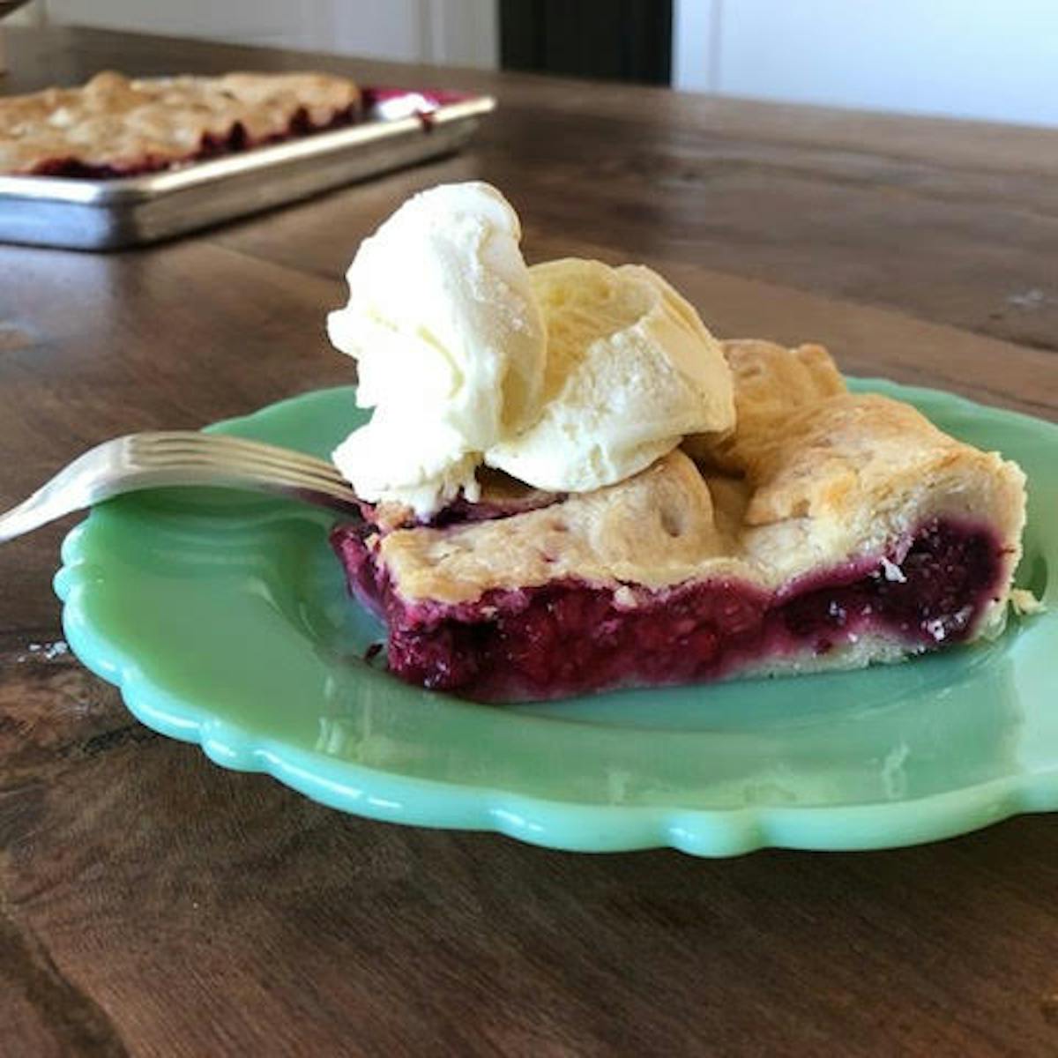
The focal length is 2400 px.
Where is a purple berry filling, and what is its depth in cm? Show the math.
Location: (675, 620)
Edges: (390, 646), (998, 593)
Size in the image = sqrt((998 - 390)**2 + (646 - 593)**2) = 610 px
Physical size ~ 10.9 cm
Depth = focal length * physical size / size in the image = 2400 * 10.9 / 610 = 42.9 cm
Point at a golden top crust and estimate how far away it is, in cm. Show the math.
Location: (736, 501)
Edges: (392, 569), (1011, 464)
Size in the image = sqrt((1011 - 392)**2 + (569 - 464)**2) = 628 px
Physical size ~ 11.4 cm
Depth = focal length * physical size / size in the image = 2400 * 11.4 / 628 = 43.6 cm
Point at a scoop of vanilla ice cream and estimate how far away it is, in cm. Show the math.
Location: (438, 345)
Edges: (416, 510), (466, 183)
Size in the image = sqrt((466 - 416)**2 + (510 - 183)**2) = 331 px
Physical size ~ 6.0 cm
Depth = focal length * physical size / size in the image = 2400 * 6.0 / 331 = 43.5 cm
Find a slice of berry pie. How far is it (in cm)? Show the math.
Location: (708, 552)
Edges: (364, 599), (1020, 494)
Size in the image = sqrt((1020 - 364)**2 + (599 - 494)**2) = 664 px
Physical size ~ 12.0 cm
Depth = focal length * physical size / size in the image = 2400 * 12.0 / 664 = 43.4 cm
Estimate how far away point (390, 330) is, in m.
0.436
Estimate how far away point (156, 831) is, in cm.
38.4
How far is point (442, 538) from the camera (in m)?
0.435
